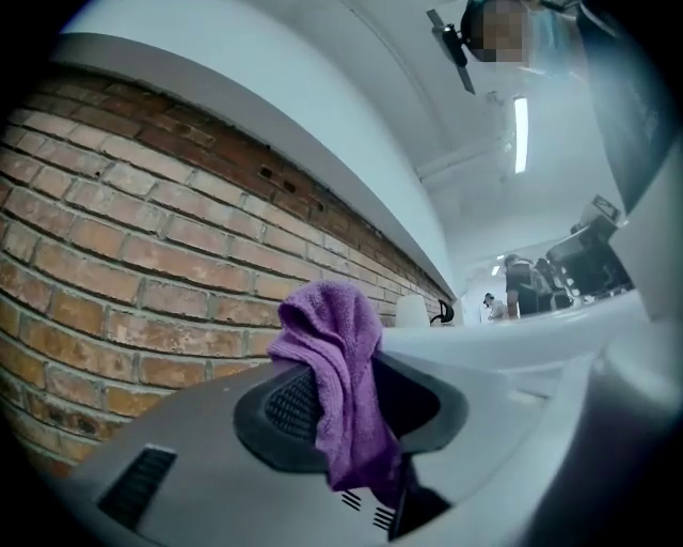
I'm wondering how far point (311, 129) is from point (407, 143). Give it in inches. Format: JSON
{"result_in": 79.2}
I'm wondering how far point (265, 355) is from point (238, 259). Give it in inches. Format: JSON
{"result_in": 7.7}
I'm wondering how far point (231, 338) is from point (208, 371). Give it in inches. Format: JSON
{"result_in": 2.7}
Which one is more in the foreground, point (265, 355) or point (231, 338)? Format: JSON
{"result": "point (231, 338)"}
